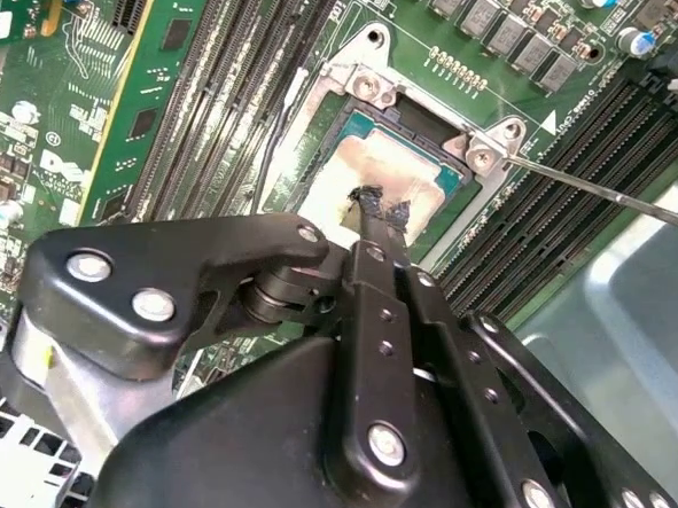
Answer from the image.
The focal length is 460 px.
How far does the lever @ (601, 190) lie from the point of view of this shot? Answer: 11.4 centimeters
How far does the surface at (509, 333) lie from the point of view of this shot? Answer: 12.1 centimeters
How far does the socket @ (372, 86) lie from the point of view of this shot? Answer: 14.5 centimeters
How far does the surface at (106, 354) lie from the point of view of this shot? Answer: 6.5 centimeters
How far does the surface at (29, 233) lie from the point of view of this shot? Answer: 18.5 centimeters
